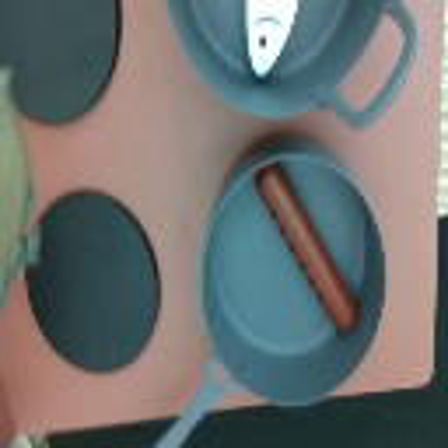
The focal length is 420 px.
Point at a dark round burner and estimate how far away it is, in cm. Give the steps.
Position in the image: (92, 288)
Edges: (29, 283), (155, 283)
Span in pixels = 155 - 29 = 126 px
Real span ≈ 10.0 cm
Distance = focal length * real span / span in pixels = 420 * 10.0 / 126 = 33.3 cm
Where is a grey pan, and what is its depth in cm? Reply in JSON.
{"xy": [267, 323], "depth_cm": 37.0}
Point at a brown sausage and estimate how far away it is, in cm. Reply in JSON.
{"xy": [274, 187], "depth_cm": 32.6}
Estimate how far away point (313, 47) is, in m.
0.32
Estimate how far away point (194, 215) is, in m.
0.35
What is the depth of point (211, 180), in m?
0.35
